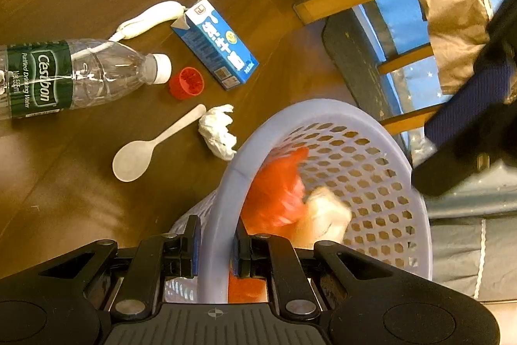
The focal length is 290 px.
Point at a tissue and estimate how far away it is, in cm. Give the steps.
Pixel: (212, 124)
Opposite edges: (214, 107), (220, 158)
Apparent size = √((220 - 214)² + (158 - 107)²) = 51 px
Actual size ≈ 6.1 cm
Distance = focal length · actual size / apparent size = 290 · 6.1 / 51 = 34.7 cm
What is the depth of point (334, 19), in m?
0.712
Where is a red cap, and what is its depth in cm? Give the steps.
Pixel: (186, 83)
Opposite edges: (169, 88), (202, 77)
Apparent size = √((202 - 169)² + (88 - 77)²) = 35 px
Actual size ≈ 4.2 cm
Distance = focal length · actual size / apparent size = 290 · 4.2 / 35 = 34.8 cm
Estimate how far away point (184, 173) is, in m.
0.339
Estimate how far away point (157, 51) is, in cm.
33.4
